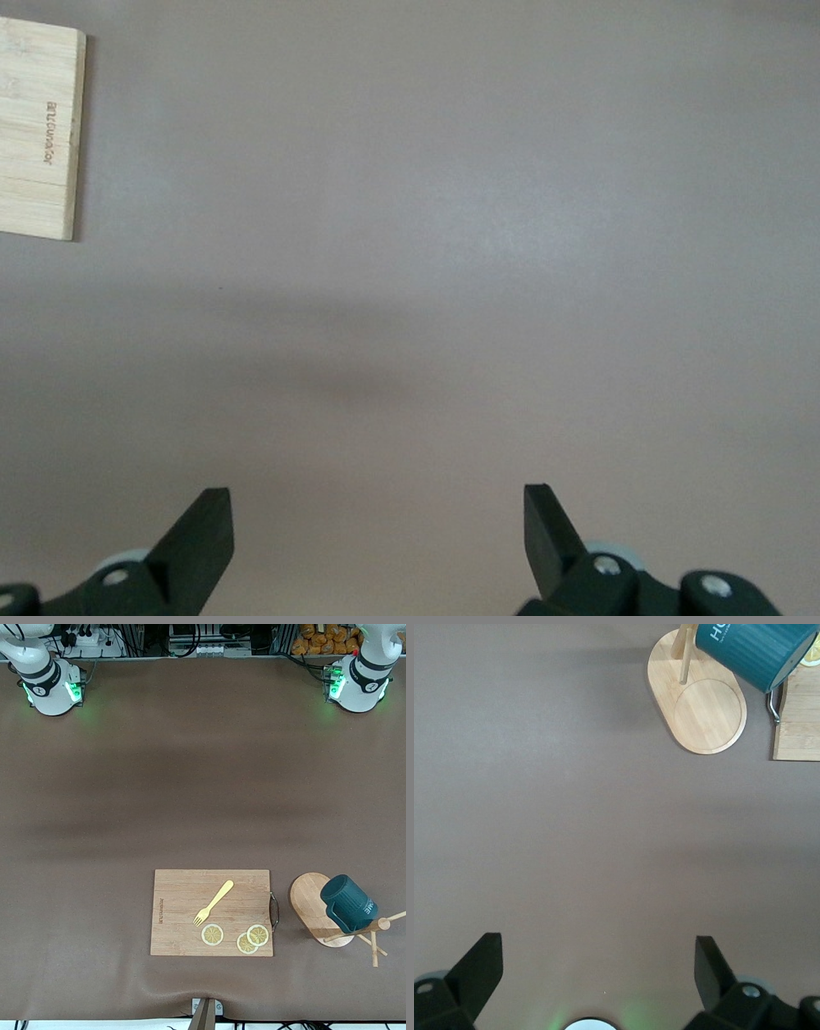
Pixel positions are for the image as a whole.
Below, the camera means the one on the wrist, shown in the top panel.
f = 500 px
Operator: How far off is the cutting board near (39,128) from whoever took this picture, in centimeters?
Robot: 56.3 cm or so.
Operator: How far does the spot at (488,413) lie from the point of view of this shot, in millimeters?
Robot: It's 606 mm away.
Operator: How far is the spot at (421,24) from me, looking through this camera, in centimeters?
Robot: Close to 55.8 cm.
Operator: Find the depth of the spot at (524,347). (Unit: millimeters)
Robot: The camera is 596 mm from the spot at (524,347).
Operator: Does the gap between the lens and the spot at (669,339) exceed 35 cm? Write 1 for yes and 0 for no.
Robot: 1
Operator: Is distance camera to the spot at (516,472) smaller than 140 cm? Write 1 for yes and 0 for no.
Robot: 1
